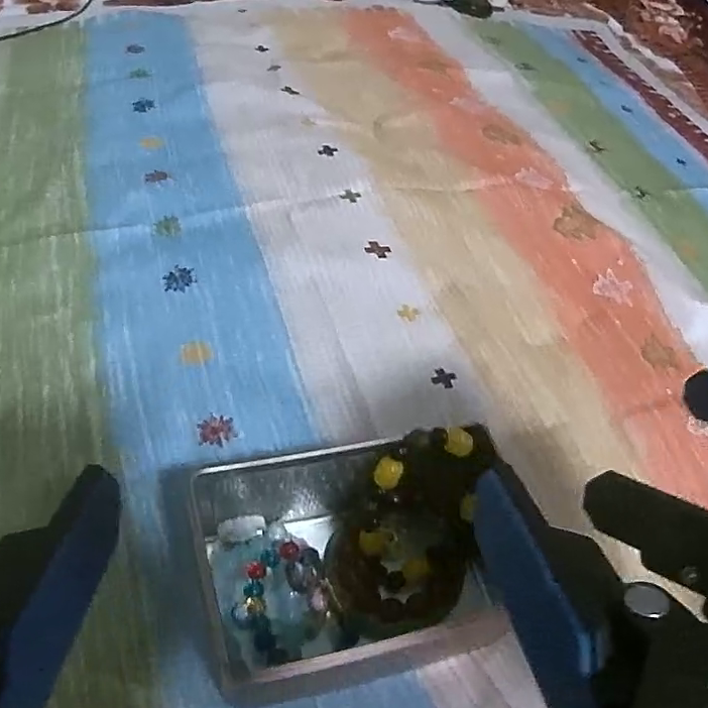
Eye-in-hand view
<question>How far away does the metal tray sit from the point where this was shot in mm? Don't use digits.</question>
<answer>two hundred eighty-six millimetres</answer>
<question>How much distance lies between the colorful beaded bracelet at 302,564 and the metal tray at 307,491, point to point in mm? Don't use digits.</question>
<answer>thirty-seven millimetres</answer>
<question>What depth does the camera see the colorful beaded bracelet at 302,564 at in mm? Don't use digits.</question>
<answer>two hundred eighty-three millimetres</answer>
